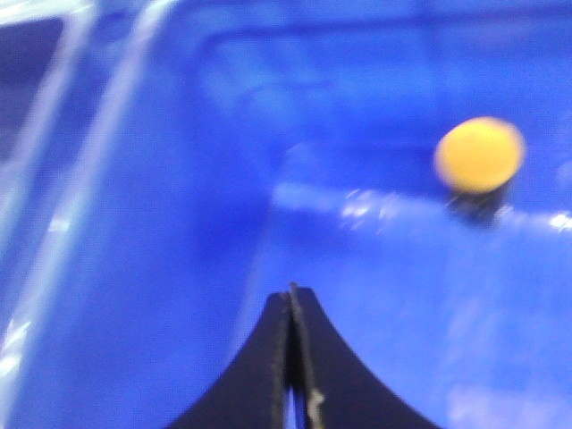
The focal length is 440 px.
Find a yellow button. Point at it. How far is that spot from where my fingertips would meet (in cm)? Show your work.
Where the fingertips would meet: pixel (294, 325), depth ≈ 11.7 cm
Yellow button: pixel (479, 154), depth ≈ 23.3 cm
Ahead = object depth − fingertip depth = 23.3 − 11.7 = 11.6 cm
Right of the fingertips ≈ 10.0 cm
Down from the fingertips ≈ -5.8 cm
Straight-line distance = √(ahead² + right² + down²) = √(11.6² + 10.0² + (-5.8)²) = 16.4 cm
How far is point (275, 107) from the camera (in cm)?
32.7
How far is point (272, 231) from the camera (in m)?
0.35
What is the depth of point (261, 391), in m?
0.07
